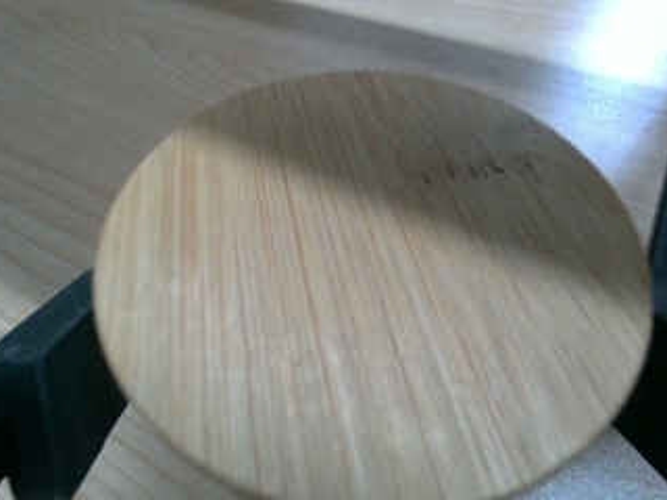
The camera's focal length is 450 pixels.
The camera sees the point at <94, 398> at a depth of 7.6 cm.
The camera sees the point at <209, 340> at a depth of 6.2 cm.
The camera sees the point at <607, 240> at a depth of 7.5 cm.
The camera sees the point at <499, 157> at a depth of 8.7 cm.
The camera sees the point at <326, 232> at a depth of 7.5 cm.
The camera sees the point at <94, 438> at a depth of 7.6 cm.
